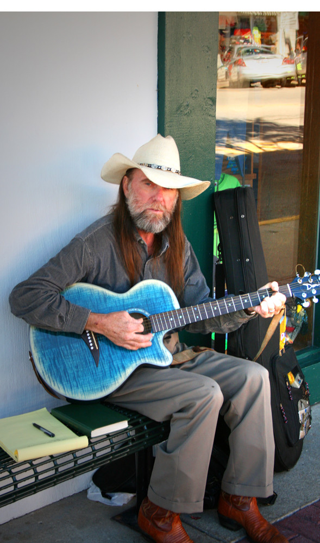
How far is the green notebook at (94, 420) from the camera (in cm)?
208.2
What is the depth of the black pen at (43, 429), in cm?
196.4
